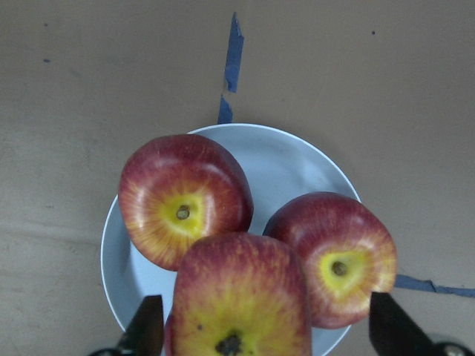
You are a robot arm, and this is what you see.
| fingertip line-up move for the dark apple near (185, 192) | Left: 3.8 cm; up: 5.0 cm |
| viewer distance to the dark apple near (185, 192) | 17.1 cm |
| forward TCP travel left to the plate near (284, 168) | 8.4 cm |
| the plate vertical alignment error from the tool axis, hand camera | Up: 5.7 cm |
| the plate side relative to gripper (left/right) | Right |
